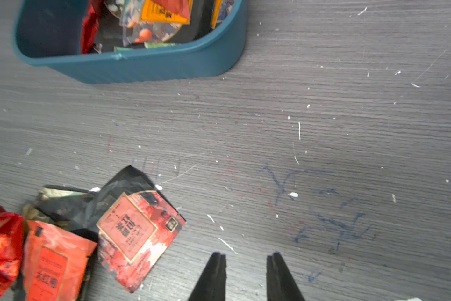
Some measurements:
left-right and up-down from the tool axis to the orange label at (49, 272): 7.6 inches to the left; 4.2 inches down
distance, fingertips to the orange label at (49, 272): 9.1 inches
